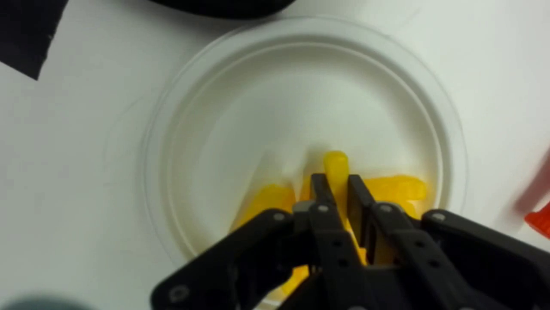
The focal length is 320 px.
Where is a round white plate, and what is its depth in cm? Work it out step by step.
Pixel: (302, 87)
Endpoints: (144, 159), (449, 101)
Size in pixels = √((449 − 144)² + (159 − 101)²) = 310 px
Real size ≈ 17.7 cm
Distance = focal length × real size ÷ size in pixels = 320 × 17.7 ÷ 310 = 18.3 cm
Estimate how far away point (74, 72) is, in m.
0.176
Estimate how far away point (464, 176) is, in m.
0.182
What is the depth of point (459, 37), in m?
0.168
